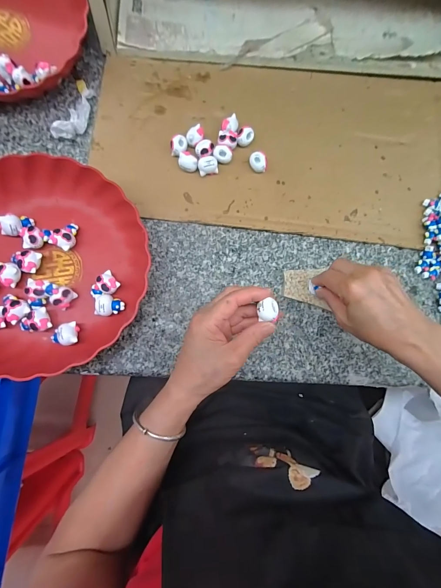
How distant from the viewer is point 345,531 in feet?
0.724

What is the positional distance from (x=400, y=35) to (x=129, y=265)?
0.548m

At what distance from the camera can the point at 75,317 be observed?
0.343 metres

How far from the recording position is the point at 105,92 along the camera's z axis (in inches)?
15.36

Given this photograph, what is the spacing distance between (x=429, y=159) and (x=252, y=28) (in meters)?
0.334

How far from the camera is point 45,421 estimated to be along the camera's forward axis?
109.2 centimetres

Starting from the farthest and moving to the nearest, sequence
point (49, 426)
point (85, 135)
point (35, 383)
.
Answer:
point (49, 426) → point (35, 383) → point (85, 135)

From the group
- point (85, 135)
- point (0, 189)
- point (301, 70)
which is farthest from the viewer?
point (301, 70)

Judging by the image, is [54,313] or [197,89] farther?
[197,89]

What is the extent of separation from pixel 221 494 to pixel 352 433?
0.270 m

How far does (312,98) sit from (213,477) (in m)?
0.517

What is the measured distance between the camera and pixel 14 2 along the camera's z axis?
0.382 meters

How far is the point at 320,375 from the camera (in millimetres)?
367

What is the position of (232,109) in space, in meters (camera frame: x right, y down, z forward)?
(0.017, -0.268, 0.408)

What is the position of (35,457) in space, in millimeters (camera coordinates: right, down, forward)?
(-502, 444, 765)

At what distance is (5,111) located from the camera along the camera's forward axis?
14.78 inches

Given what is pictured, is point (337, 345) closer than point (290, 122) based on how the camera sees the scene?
Yes

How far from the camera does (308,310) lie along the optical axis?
14.95 inches

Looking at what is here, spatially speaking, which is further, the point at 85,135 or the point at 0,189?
the point at 85,135

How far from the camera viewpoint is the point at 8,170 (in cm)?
32.8

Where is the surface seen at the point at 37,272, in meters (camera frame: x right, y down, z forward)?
(-0.225, -0.026, 0.346)

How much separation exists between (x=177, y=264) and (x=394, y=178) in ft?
1.146

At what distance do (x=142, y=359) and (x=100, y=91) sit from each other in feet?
1.221
